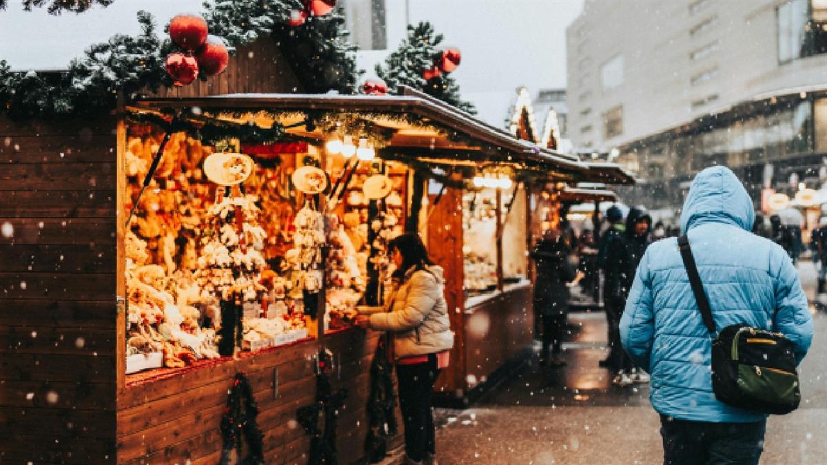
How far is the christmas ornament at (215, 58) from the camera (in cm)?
543.4
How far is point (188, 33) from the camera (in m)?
5.156
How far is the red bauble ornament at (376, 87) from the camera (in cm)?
821.9
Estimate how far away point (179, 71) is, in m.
5.070
